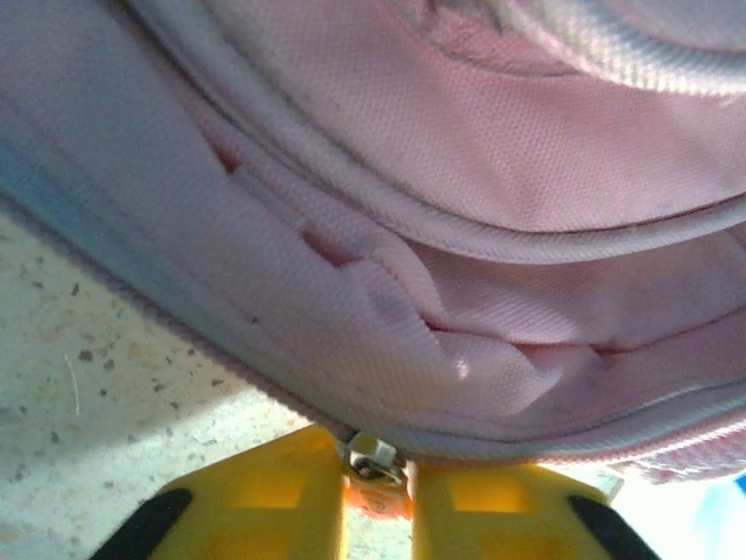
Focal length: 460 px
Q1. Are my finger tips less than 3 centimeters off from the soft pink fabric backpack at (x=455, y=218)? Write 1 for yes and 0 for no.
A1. 0

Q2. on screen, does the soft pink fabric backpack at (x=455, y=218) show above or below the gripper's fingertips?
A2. above

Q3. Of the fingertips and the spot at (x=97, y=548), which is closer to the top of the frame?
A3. the fingertips

